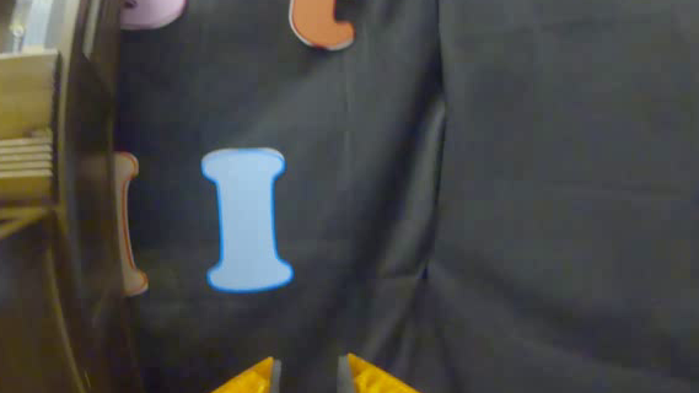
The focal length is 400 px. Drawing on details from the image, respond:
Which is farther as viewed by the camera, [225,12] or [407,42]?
[407,42]

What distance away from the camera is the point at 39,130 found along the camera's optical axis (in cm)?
24.4

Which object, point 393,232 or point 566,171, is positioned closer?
point 566,171

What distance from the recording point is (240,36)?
0.721 meters

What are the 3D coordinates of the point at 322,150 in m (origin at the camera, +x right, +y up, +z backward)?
(-0.056, 0.111, -0.829)

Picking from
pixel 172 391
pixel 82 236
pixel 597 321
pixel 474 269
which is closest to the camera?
pixel 82 236

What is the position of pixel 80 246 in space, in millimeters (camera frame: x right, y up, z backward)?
(-261, -56, -317)

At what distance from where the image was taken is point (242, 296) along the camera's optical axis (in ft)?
2.495

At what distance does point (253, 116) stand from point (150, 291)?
0.444 m

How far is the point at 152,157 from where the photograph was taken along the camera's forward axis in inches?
25.80

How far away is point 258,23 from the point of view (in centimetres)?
73.6

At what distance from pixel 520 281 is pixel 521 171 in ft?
0.852

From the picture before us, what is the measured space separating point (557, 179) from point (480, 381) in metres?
0.560

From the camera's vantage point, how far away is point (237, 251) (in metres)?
0.739

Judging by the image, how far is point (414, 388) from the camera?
104.4 centimetres

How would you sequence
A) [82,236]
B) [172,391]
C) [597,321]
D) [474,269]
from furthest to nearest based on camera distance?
[474,269] > [172,391] > [597,321] > [82,236]

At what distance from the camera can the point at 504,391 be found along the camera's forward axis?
2.497 feet

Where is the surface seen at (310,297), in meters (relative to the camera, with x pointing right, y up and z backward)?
(-0.083, -0.254, -0.839)

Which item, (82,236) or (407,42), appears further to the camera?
(407,42)

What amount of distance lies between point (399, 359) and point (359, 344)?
16.7cm

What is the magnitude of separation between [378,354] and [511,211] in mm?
542

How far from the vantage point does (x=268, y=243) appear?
0.771m

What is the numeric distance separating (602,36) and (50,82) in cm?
83.3
